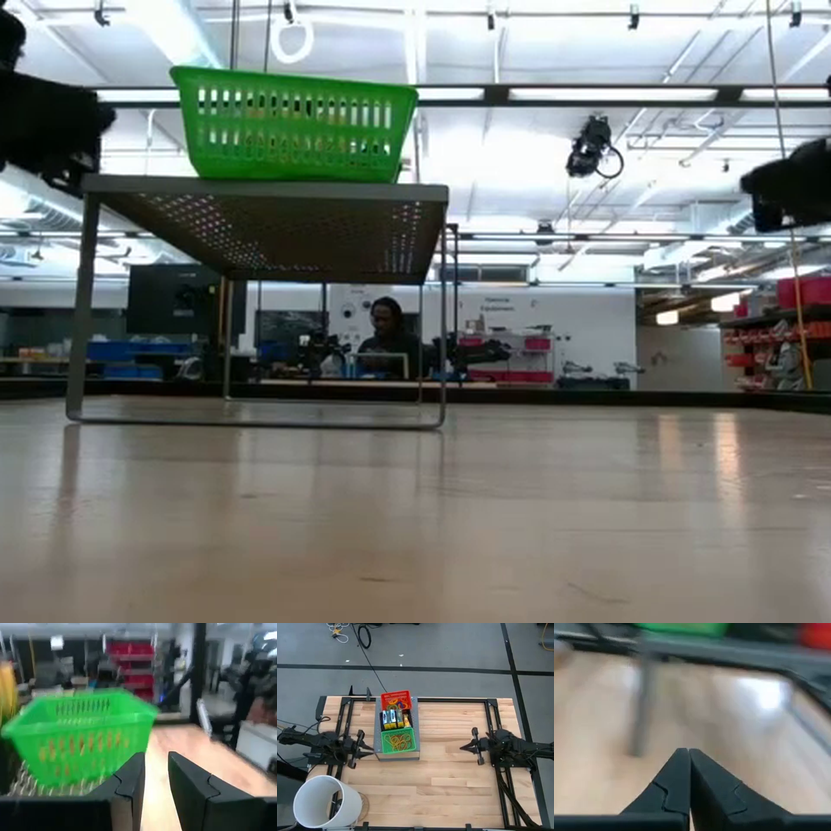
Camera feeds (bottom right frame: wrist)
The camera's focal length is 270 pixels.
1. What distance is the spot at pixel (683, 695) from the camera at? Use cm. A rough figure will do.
57 cm
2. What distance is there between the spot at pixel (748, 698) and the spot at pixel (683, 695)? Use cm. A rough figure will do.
15 cm
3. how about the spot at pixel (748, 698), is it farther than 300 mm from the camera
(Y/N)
Y
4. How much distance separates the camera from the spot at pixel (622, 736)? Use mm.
396 mm
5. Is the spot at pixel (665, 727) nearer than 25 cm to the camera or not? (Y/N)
N
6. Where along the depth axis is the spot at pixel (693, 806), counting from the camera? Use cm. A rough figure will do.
9 cm
